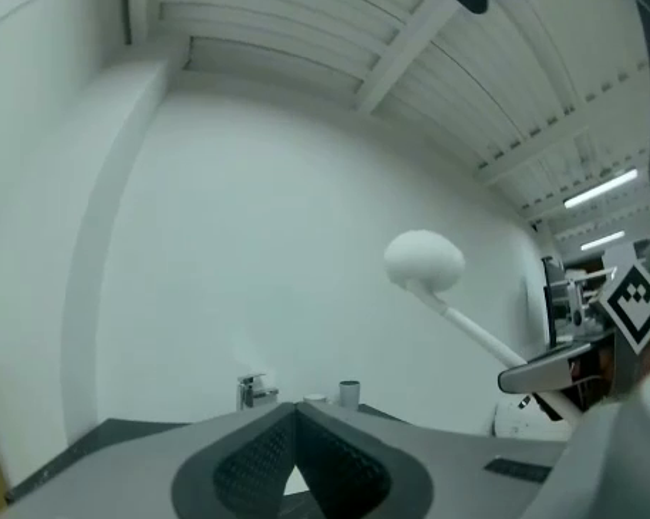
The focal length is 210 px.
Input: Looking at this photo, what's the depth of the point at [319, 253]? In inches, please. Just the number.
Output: 43.2
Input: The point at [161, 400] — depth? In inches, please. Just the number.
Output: 22.1
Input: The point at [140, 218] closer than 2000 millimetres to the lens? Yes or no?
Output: Yes.
